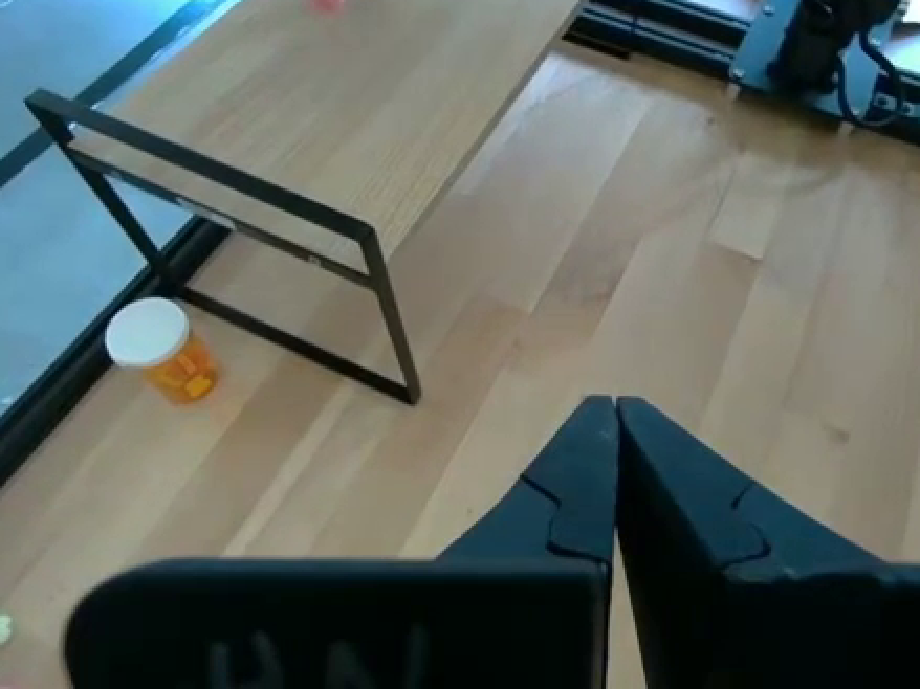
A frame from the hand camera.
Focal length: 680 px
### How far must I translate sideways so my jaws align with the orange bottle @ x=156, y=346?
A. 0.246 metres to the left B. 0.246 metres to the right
A

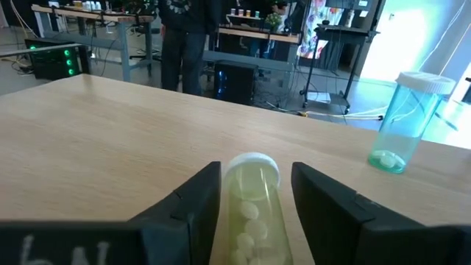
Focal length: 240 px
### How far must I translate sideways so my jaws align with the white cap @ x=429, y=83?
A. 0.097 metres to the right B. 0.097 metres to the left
A

